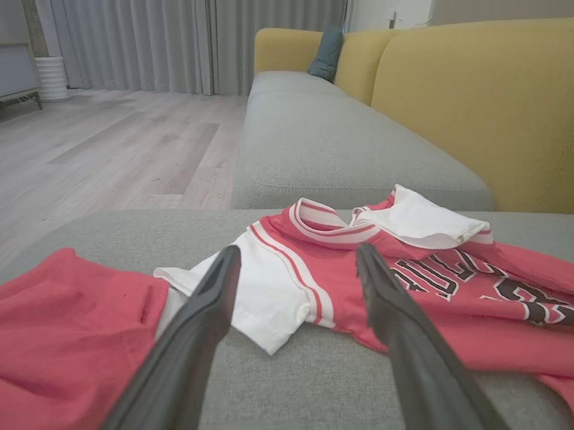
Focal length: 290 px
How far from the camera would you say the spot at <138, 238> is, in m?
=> 0.329 metres.
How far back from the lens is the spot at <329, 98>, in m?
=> 1.297 metres.
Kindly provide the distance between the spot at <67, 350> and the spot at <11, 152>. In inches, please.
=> 77.5 inches.
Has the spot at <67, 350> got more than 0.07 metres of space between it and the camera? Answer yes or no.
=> Yes.
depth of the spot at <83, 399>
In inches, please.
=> 5.2 inches.
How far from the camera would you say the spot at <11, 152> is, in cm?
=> 153.6 centimetres.
